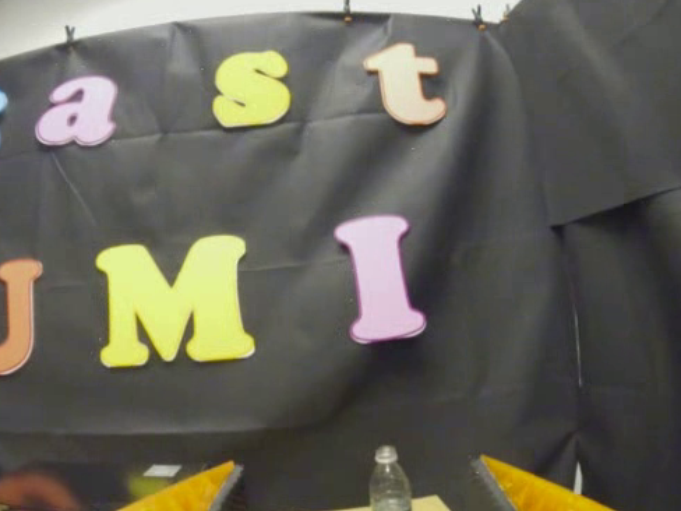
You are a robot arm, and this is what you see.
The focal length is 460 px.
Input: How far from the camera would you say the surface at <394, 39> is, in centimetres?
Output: Estimated at 111.7 centimetres.
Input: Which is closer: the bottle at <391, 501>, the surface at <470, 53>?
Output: Closer: the bottle at <391, 501>
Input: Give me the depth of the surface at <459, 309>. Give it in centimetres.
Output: Close to 98.9 centimetres.
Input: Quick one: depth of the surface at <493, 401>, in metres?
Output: Roughly 0.933 metres.
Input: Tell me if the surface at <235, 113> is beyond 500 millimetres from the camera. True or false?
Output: true
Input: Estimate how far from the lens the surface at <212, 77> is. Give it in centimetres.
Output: The depth is 104.1 centimetres.
